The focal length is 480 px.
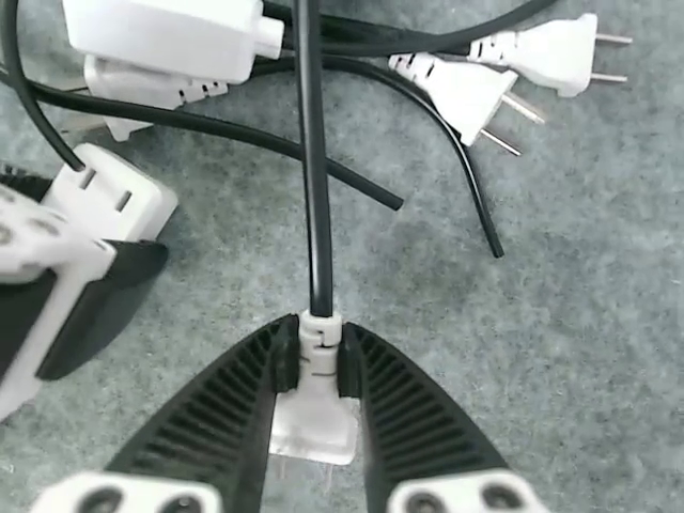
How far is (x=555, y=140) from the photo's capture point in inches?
6.73

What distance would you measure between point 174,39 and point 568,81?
4.81 inches

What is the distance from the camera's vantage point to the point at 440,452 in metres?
0.086

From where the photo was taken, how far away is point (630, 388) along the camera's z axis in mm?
182

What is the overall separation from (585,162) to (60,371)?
0.175 metres

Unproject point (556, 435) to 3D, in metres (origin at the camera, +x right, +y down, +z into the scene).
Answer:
(0.076, 0.067, 0.182)

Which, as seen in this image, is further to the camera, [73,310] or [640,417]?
[640,417]

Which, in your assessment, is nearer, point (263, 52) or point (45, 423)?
point (263, 52)

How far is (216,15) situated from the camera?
0.434ft

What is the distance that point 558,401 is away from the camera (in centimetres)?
18.1

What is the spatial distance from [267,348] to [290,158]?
0.246 ft

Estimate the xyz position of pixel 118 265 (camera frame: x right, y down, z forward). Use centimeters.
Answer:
(-6.0, 0.2, 12.4)

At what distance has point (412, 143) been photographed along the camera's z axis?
0.167m

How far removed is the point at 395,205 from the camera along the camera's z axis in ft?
0.539

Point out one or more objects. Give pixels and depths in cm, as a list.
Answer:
- white two-prong plug [315, 410]: 12.5 cm

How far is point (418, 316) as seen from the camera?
17.4 centimetres

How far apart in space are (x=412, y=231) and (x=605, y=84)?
0.280 ft

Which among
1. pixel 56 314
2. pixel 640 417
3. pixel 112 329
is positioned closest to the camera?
pixel 56 314
